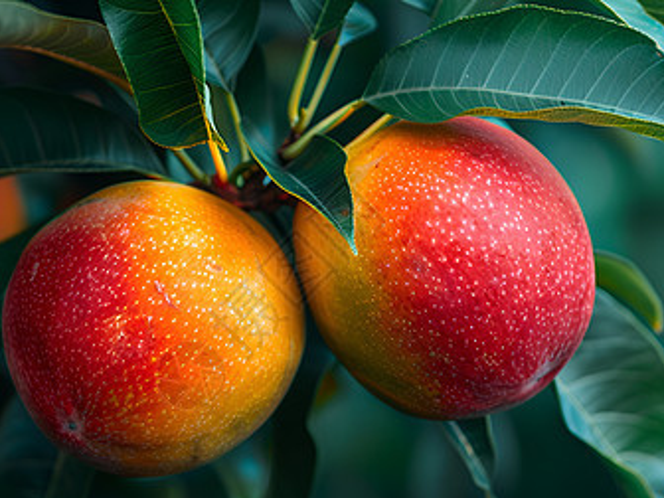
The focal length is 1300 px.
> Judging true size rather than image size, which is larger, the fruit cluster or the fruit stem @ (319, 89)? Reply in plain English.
It's the fruit cluster.
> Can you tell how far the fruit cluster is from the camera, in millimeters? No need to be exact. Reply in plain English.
Maybe 344 mm.
